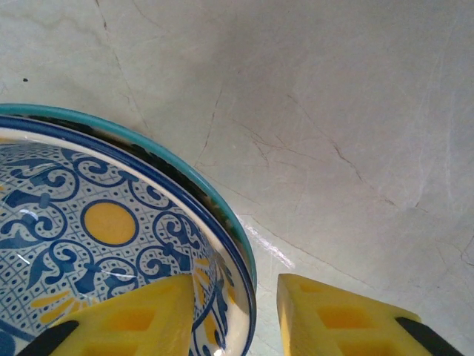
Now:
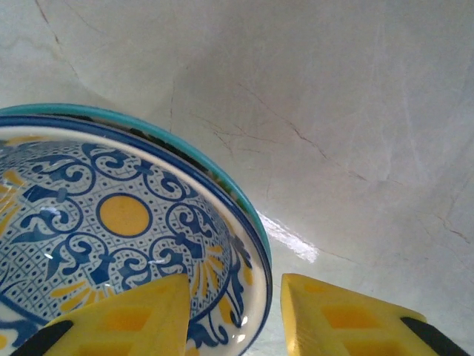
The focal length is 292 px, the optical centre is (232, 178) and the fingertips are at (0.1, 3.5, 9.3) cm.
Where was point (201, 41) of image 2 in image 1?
[258, 47]
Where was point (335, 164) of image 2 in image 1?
[369, 187]
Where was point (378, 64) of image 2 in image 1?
[430, 93]
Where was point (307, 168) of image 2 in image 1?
[341, 188]
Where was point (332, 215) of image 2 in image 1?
[356, 236]
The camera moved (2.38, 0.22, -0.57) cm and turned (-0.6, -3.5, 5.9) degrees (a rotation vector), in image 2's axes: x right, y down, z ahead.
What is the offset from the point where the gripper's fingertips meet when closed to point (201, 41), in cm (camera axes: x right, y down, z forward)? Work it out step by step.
Same point in image 1: (258, 47)
Lens distortion: small
Corrected for the turn = (258, 47) rotated by (0.6, 3.5, -5.9) degrees = (262, 40)
Parallax in x = 262 - 201 = 61 px
Pixels from centre = 262 - 232 = 30 px
Depth = (focal length * move right - pixels from centre * move ahead) / parallax = (292 * 2.38 - 30 * (-0.57)) / 61 = (694.96 - (-17.1)) / 61 = 712.06 / 61 = 11.7 cm
Right of the camera = (x - centre x) * depth / focal length = (201 - 232) * 11.7 / 292 = -1.2 cm
Down from the camera = (y - centre y) * depth / focal length = (41 - 178) * 11.7 / 292 = -5.5 cm
Offset = (right, down, depth) - fingertips = (-1.2, -5.5, 11.7) - (0.1, 3.5, 9.3) = (-1.3, -9.0, 2.4) cm
If I closed now, would that point be between the fingertips? no
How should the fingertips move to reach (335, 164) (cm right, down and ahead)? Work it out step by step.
Same point in image 1: (369, 187)
Lens distortion: small
Corrected for the turn = (369, 187) rotated by (0.6, 3.5, -5.9) degrees = (391, 169)
Parallax in x = 391 - 335 = 56 px
Pixels from centre = 391 - 232 = 159 px
Depth = (focal length * move right - pixels from centre * move ahead) / parallax = (292 * 2.38 - 159 * (-0.57)) / 56 = (694.96 - (-90.63)) / 56 = 785.59 / 56 = 14.0 cm
Right of the camera = (x - centre x) * depth / focal length = (335 - 232) * 14.0 / 292 = 4.9 cm
Down from the camera = (y - centre y) * depth / focal length = (164 - 178) * 14.0 / 292 = -0.7 cm
Offset = (right, down, depth) - fingertips = (4.9, -0.7, 14.0) - (0.1, 3.5, 9.3) = (4.8, -4.2, 4.7) cm
If I closed now, would that point be between the fingertips? no
